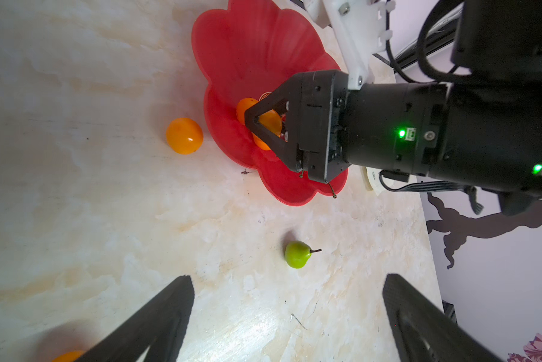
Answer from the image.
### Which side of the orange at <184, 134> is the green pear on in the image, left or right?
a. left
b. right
b. right

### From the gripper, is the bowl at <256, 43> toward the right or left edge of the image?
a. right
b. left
b. left

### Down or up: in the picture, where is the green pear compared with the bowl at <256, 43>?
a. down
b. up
a. down

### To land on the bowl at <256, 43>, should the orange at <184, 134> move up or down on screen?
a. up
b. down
a. up

